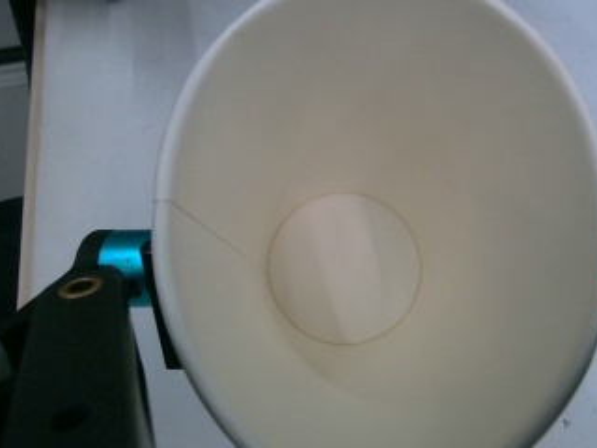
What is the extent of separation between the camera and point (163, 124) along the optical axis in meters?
0.24

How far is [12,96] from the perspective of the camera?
4.054 feet

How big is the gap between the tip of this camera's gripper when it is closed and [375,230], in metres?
0.01

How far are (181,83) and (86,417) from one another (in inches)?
9.39

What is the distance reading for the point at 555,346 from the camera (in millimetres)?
67

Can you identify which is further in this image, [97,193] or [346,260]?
[97,193]

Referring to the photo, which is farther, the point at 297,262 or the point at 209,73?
the point at 297,262

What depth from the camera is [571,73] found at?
0.23 m

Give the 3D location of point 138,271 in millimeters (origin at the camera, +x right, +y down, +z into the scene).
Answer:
(-30, 9, 80)

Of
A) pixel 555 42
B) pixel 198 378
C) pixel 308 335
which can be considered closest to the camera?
pixel 198 378

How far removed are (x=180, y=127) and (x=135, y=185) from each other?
0.16 metres

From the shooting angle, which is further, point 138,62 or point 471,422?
point 138,62

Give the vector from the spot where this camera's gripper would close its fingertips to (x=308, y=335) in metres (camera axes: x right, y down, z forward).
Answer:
(-0.014, 0.025, 0.003)

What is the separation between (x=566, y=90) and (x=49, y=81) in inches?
11.61

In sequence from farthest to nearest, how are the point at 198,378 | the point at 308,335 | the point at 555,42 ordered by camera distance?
the point at 555,42 → the point at 308,335 → the point at 198,378

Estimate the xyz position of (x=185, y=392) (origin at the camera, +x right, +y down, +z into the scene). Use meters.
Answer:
(-0.045, 0.068, 0.166)

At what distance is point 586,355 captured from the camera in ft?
0.21

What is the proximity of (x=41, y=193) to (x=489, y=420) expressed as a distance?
0.771ft

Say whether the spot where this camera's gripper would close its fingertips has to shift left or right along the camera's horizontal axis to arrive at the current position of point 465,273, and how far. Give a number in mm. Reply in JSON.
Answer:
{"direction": "right", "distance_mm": 22}

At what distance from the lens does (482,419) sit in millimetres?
67

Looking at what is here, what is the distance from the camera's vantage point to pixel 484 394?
0.07m

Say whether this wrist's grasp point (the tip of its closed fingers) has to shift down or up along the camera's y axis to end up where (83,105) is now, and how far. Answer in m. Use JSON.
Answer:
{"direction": "up", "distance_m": 0.078}

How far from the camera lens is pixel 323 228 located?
0.12 metres

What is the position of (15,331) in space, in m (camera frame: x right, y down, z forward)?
(-0.046, 0.018, 0.070)

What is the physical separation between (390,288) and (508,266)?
44mm

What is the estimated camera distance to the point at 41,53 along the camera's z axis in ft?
0.93
